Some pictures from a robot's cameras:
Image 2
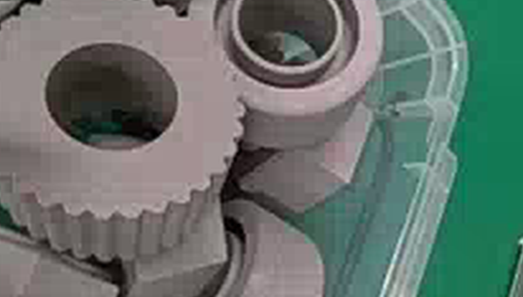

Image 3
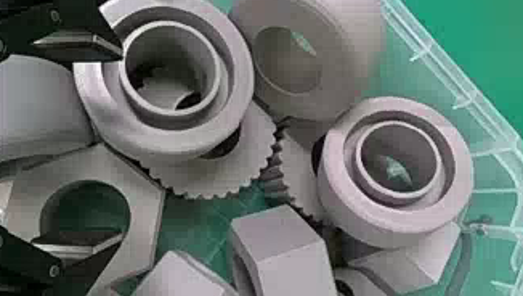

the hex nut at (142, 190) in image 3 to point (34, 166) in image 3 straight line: 64 mm
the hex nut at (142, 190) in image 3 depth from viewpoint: 229 mm
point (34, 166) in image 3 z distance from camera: 214 mm
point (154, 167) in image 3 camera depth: 235 mm
